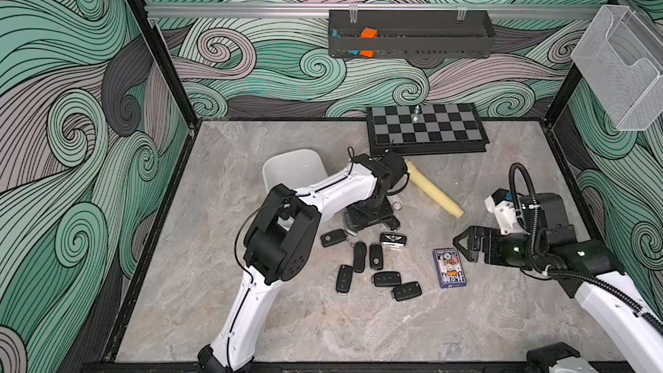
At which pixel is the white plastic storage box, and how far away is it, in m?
(303, 167), 1.080 m
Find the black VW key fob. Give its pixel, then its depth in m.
(338, 236), 0.959 m
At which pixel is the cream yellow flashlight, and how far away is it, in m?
(415, 174), 1.057 m
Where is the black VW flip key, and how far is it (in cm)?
(377, 254), 92.5 cm
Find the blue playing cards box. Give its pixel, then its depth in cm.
(447, 261), 90.3 cm
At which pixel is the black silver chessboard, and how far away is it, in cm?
(403, 129), 116.5 cm
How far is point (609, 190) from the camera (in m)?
1.003
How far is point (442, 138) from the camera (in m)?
1.137
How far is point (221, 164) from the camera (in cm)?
112.0
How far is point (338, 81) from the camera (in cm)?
117.6
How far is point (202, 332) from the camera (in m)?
0.819
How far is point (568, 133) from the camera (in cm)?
118.4
